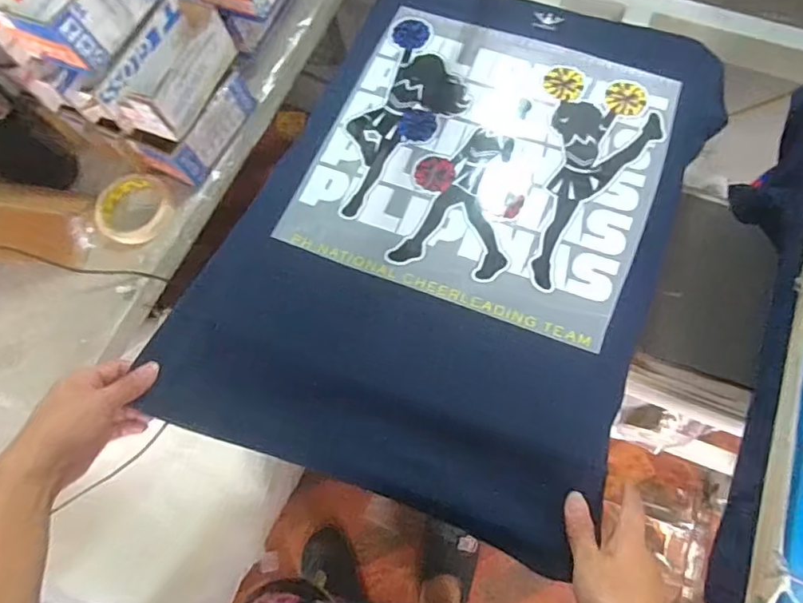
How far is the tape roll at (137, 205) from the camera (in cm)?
72.6
